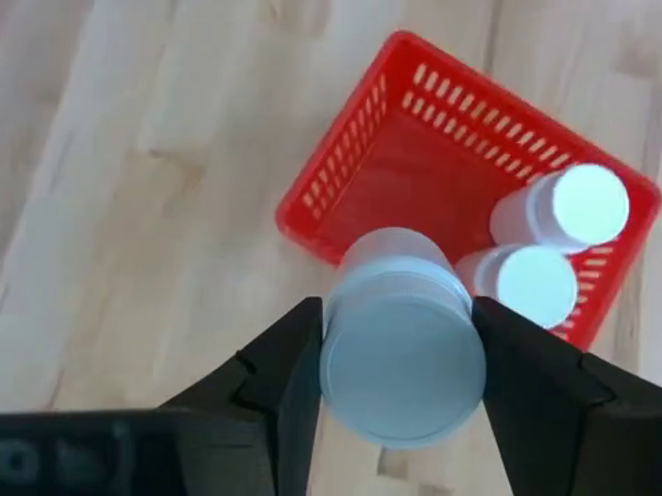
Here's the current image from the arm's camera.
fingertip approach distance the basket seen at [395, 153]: 16.8 centimeters.
